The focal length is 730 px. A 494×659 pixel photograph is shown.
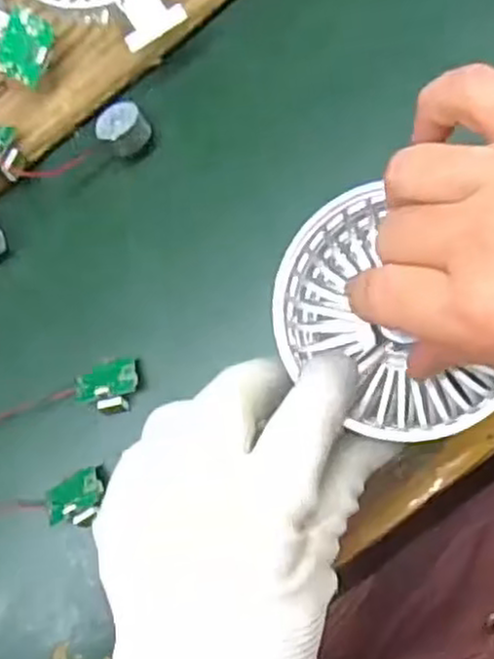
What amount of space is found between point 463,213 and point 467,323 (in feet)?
0.098

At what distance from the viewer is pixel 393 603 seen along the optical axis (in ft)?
1.235

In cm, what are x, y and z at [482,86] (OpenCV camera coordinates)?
(6.4, -6.6, 20.0)

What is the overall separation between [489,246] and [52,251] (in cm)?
26.0

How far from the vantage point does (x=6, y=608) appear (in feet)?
1.227

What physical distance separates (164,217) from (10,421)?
5.07 inches

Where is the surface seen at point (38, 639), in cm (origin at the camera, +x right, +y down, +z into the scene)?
(-10.4, 15.6, 37.1)

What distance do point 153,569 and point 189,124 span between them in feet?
0.790

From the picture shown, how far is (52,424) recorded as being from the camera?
378 millimetres

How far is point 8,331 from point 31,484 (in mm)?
79

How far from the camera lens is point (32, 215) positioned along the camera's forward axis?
15.43 inches

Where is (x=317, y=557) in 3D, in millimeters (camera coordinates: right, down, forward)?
(22, 70, 220)

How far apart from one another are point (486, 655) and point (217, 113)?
28.7cm

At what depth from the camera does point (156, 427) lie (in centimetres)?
23.5

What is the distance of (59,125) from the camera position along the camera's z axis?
1.270 feet

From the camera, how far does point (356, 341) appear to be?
0.273 m

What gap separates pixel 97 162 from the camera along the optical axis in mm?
385

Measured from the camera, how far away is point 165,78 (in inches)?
15.39
